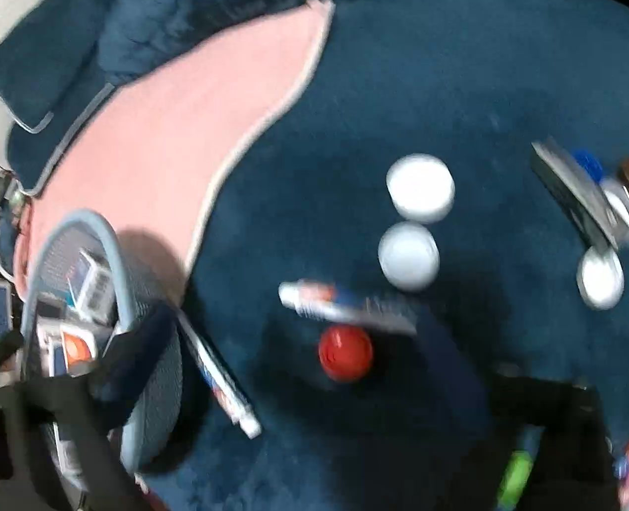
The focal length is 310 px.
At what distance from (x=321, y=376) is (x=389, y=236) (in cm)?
8.5

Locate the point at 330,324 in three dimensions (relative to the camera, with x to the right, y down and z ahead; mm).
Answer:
(9, 38, 164)

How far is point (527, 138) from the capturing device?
0.145 m

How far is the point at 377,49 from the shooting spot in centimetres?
21.3

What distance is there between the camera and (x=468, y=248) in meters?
0.146

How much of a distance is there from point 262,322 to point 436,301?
0.102 meters

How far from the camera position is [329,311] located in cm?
16.0

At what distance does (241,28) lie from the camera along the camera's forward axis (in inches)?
12.59

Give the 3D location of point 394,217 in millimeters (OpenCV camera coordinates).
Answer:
(46, -21, 167)

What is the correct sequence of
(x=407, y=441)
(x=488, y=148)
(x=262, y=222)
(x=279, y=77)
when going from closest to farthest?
1. (x=407, y=441)
2. (x=488, y=148)
3. (x=262, y=222)
4. (x=279, y=77)

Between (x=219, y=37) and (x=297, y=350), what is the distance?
42.3 cm

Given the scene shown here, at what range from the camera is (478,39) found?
6.84 inches

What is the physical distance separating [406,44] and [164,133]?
0.273 m

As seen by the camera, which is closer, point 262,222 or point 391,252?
point 391,252

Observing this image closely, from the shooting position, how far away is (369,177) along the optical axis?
0.182 metres

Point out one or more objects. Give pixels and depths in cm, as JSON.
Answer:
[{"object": "ointment tube", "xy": [343, 307], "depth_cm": 15.6}, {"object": "dark blue blanket", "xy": [468, 106], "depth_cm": 16.7}, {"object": "red cap", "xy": [346, 352], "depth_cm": 14.4}]

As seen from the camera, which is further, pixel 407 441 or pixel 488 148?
pixel 488 148

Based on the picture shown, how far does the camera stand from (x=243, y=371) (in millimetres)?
176
